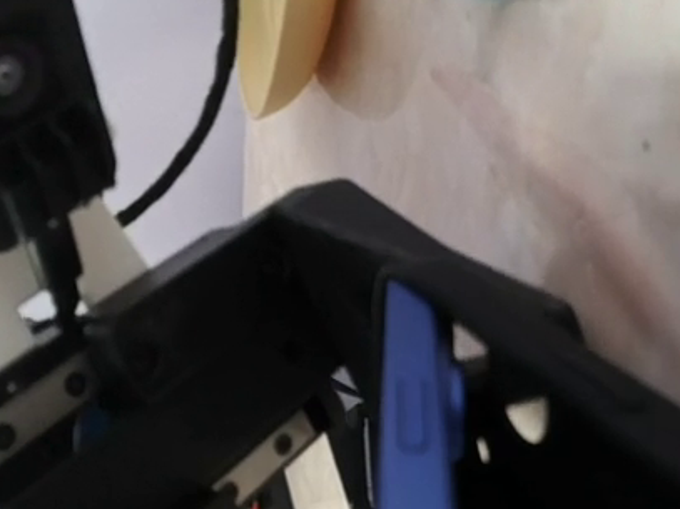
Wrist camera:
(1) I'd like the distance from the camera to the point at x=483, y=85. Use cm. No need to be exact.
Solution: 21 cm.
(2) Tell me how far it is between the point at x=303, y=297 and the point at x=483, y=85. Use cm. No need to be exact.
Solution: 7 cm.
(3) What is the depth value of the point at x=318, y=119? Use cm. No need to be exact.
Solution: 40 cm.
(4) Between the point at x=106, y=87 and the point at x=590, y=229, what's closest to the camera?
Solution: The point at x=590, y=229.
